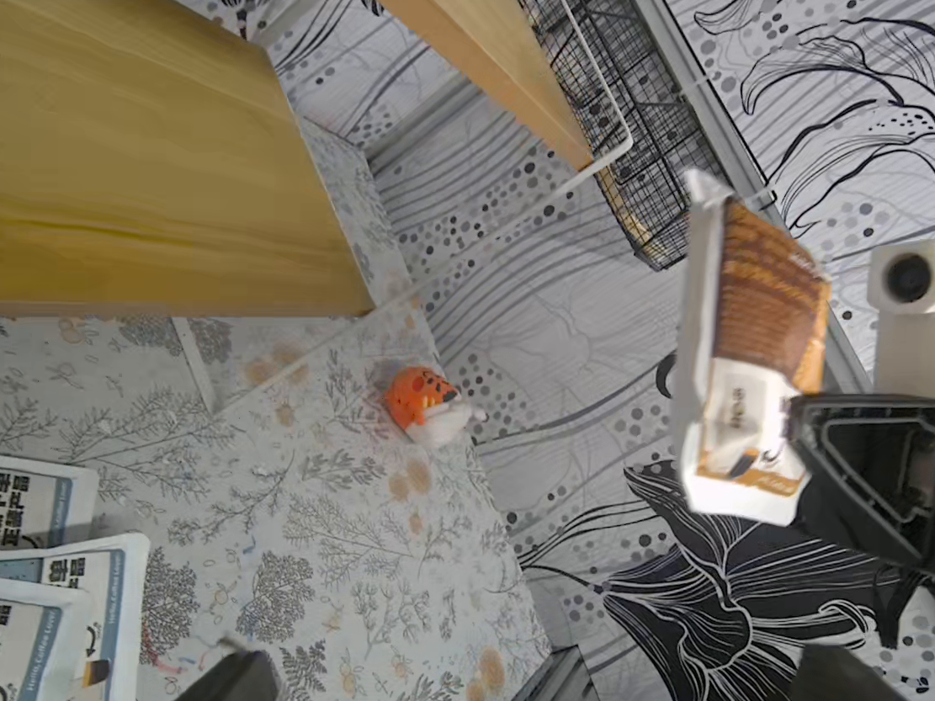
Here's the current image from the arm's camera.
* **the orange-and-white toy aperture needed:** 9.0 cm
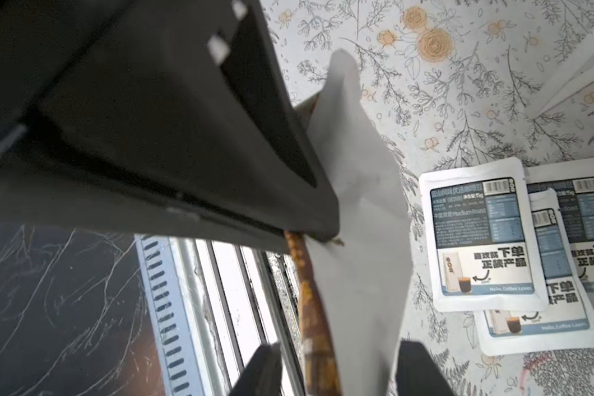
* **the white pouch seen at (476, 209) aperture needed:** 9.7 cm
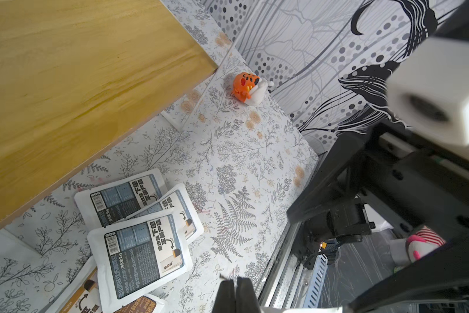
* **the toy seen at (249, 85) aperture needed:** 8.7 cm
